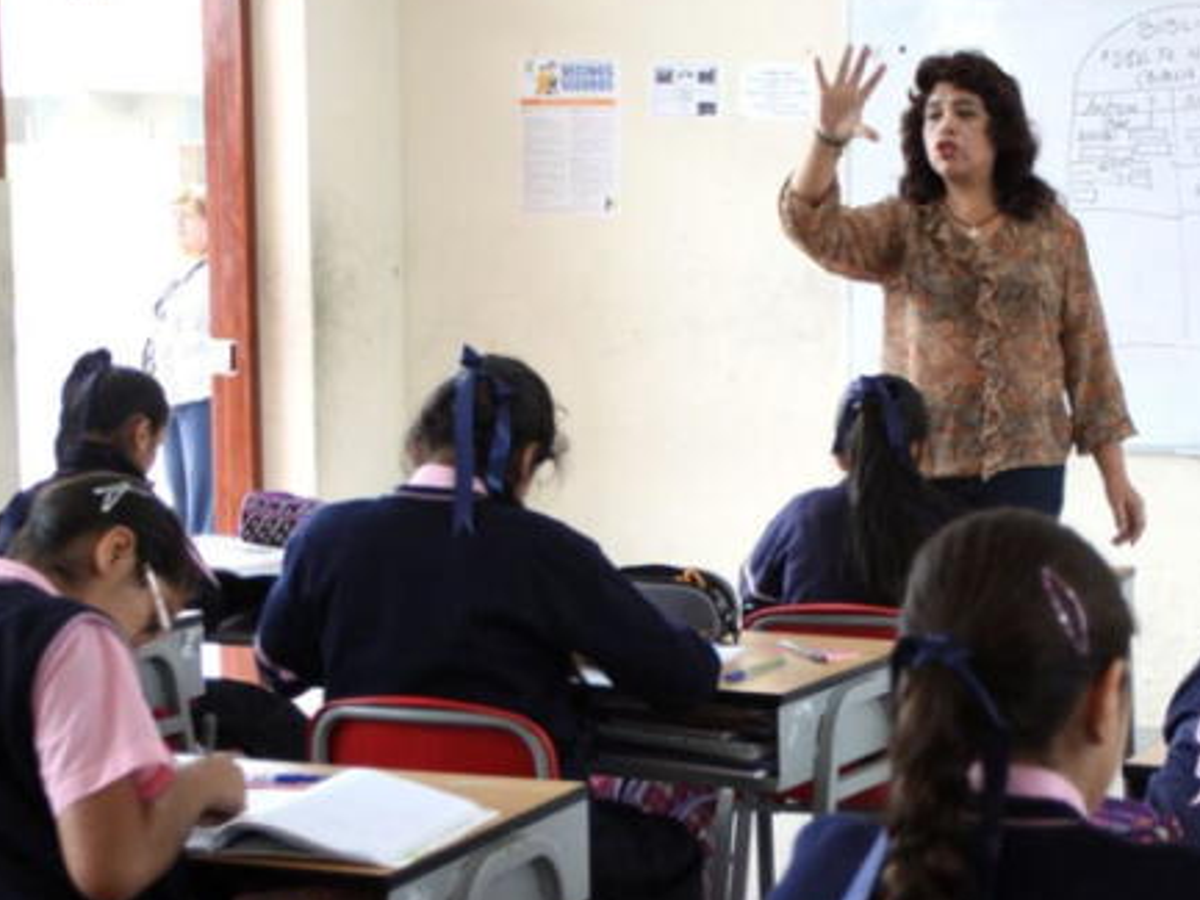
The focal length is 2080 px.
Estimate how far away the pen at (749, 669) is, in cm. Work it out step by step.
Edges: (721, 674), (784, 664)
Actual size parallel to the image plane: about 9.7 cm
Size in pixels = sqrt((784 - 721)^2 + (674 - 664)^2) = 64 px
Distance = focal length * actual size / size in pixels = 2080 * 9.7 / 64 = 315.2 cm
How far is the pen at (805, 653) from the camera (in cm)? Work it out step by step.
Edges: (775, 642), (829, 661)
Actual size parallel to the image plane: about 9.1 cm
Size in pixels = sqrt((829 - 775)^2 + (661 - 642)^2) = 57 px
Distance = focal length * actual size / size in pixels = 2080 * 9.1 / 57 = 332.1 cm
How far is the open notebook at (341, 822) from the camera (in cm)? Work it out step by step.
Edges: (186, 846), (496, 814)
Actual size parallel to the image plane: about 32.8 cm
Size in pixels = sqrt((496 - 186)^2 + (846 - 814)^2) = 312 px
Distance = focal length * actual size / size in pixels = 2080 * 32.8 / 312 = 218.7 cm
